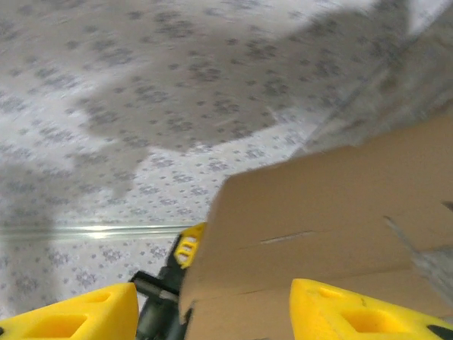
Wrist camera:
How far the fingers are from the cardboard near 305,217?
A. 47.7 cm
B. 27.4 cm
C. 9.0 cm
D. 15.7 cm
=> D. 15.7 cm
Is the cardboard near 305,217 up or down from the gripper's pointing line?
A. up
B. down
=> B. down
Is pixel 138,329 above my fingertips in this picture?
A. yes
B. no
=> B. no
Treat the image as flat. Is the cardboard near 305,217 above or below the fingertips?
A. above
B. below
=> A. above
